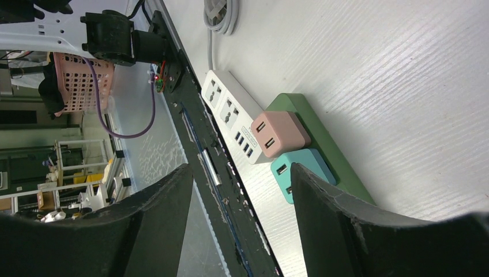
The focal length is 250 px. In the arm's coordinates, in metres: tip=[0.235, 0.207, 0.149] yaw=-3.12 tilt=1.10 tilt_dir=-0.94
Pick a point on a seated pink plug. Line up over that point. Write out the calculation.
Seated pink plug: pixel (279, 134)
Where the gripper would land: (350, 149)
Error right in the image ≈ -0.030 m
Error up in the image ≈ 0.017 m
Image right, in the arm's axes = (cos(yaw), sin(yaw)) = (cos(-3.12), sin(-3.12)) = (-1.000, -0.022)
Image up, in the arm's axes = (-sin(yaw), cos(yaw)) = (0.022, -1.000)
Move = error right × image right + error up × image up = -0.030 × (-1.000, -0.022) + 0.017 × (0.022, -1.000) = (0.030, -0.016) m
Target = tip + move = (0.235, 0.207) + (0.030, -0.016) = (0.265, 0.191) m
Distance to move = √(0.030² + (-0.016)²) = 0.034 m
Lined up before the move (within 0.02 m)? 0.034 ≥ 0.02, so no
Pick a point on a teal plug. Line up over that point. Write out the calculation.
Teal plug: pixel (308, 159)
Where the gripper would land: (350, 149)
Error right in the image ≈ -0.012 m
Error up in the image ≈ -0.006 m
Image right, in the arm's axes = (cos(yaw), sin(yaw)) = (cos(-3.12), sin(-3.12)) = (-1.000, -0.022)
Image up, in the arm's axes = (-sin(yaw), cos(yaw)) = (0.022, -1.000)
Move = error right × image right + error up × image up = -0.012 × (-1.000, -0.022) + (-0.006) × (0.022, -1.000) = (0.012, 0.006) m
Target = tip + move = (0.235, 0.207) + (0.012, 0.006) = (0.247, 0.213) m
Distance to move = √(0.012² + 0.006²) = 0.013 m
Lined up before the move (within 0.02 m)? 0.013 < 0.02, so yes
